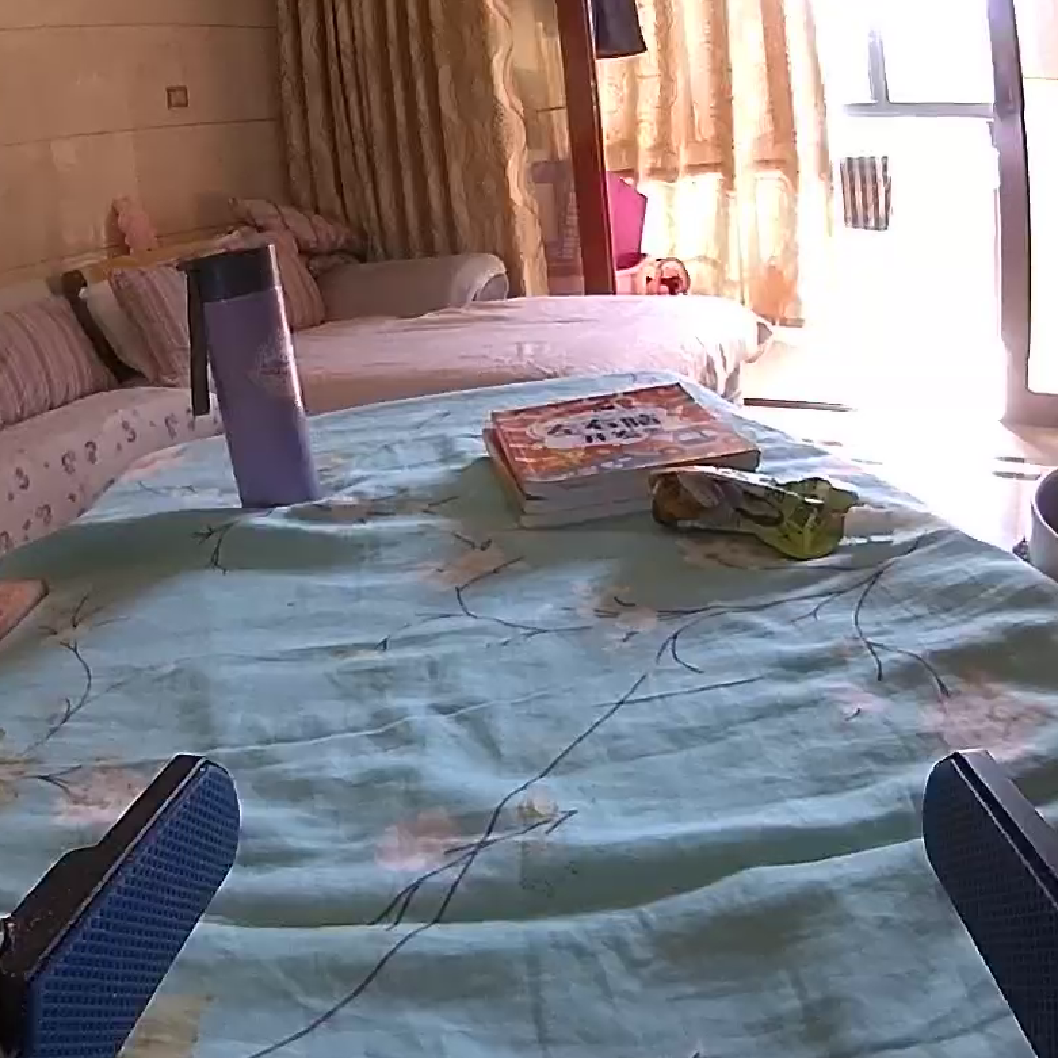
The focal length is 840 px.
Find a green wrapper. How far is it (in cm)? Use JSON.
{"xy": [797, 518], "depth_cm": 46.6}
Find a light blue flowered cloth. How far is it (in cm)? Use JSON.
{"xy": [579, 1038], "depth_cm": 19.2}
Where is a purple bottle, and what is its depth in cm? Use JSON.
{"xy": [240, 323], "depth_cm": 53.7}
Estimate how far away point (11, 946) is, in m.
0.062
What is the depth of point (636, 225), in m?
3.718
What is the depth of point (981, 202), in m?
3.116
